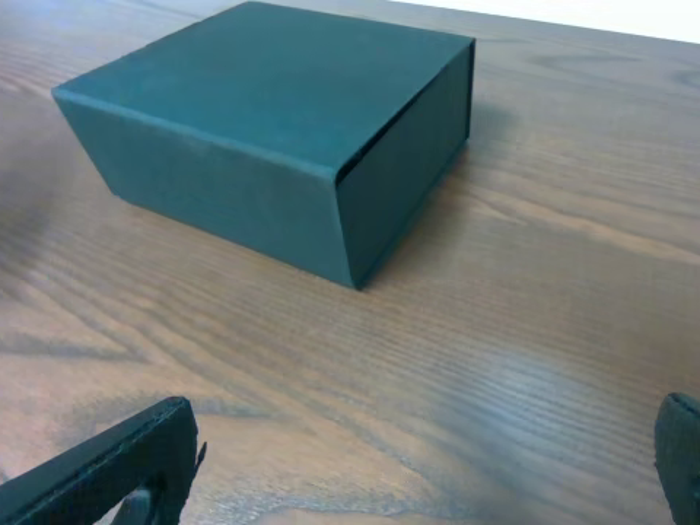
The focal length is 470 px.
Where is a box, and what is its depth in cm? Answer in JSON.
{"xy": [271, 126], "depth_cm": 24.4}
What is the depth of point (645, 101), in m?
0.423
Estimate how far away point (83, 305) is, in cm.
28.1
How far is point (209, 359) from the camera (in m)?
0.255
